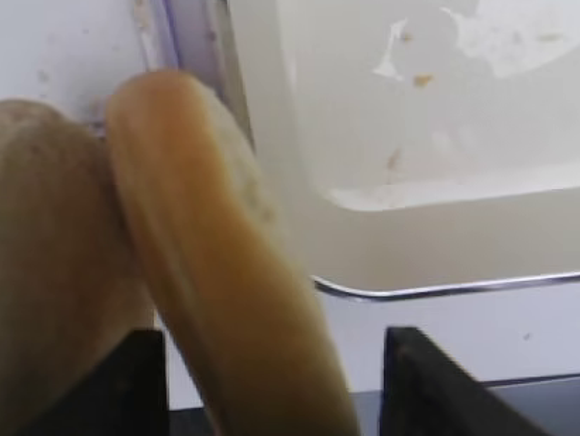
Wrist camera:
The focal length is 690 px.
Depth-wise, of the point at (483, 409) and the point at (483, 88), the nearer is the point at (483, 409).
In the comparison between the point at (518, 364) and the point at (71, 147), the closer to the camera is the point at (71, 147).
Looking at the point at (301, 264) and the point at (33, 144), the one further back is the point at (33, 144).
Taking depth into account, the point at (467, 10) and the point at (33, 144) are 9.7 centimetres apart.
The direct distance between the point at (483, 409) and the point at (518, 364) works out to 13.9 centimetres.
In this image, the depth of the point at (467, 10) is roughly 15.5 centimetres.
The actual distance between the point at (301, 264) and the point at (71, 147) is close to 6.4 centimetres.
